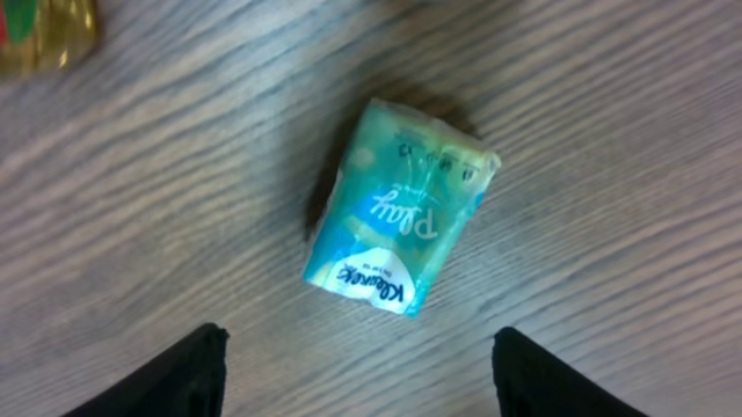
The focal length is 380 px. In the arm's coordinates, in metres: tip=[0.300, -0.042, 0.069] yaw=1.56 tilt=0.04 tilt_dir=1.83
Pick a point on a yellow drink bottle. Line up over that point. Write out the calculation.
Yellow drink bottle: pixel (46, 28)
Where the gripper would land: (362, 248)
Gap right in the image ≈ -0.110 m
Gap up in the image ≈ 0.075 m
Image right, in the arm's axes = (cos(yaw), sin(yaw)) = (cos(1.56), sin(1.56)) = (0.011, 1.000)
Image up, in the arm's axes = (-sin(yaw), cos(yaw)) = (-1.000, 0.011)
Move = gap right · image right + gap up · image up = -0.110 · (0.011, 1.000) + 0.075 · (-1.000, 0.011) = (-0.076, -0.109) m
Target = tip + move = (0.300, -0.042) + (-0.076, -0.109) = (0.224, -0.151) m
Distance to move = √((-0.076)² + (-0.109)²) = 0.133 m
Lined up already (within 0.02 m)? 0.133 ≥ 0.02, so no
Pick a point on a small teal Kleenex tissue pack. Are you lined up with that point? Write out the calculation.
Small teal Kleenex tissue pack: pixel (400, 220)
Where the gripper would land: (362, 248)
Gap right in the image ≈ 0.014 m
Gap up in the image ≈ 0.011 m
Image right, in the arm's axes = (cos(yaw), sin(yaw)) = (cos(1.56), sin(1.56)) = (0.011, 1.000)
Image up, in the arm's axes = (-sin(yaw), cos(yaw)) = (-1.000, 0.011)
Move = gap right · image right + gap up · image up = 0.014 · (0.011, 1.000) + 0.011 · (-1.000, 0.011) = (-0.011, 0.014) m
Target = tip + move = (0.300, -0.042) + (-0.011, 0.014) = (0.289, -0.028) m
Distance to move = √((-0.011)² + 0.014²) = 0.018 m
Lined up (within 0.02 m)? 0.018 < 0.02, so yes
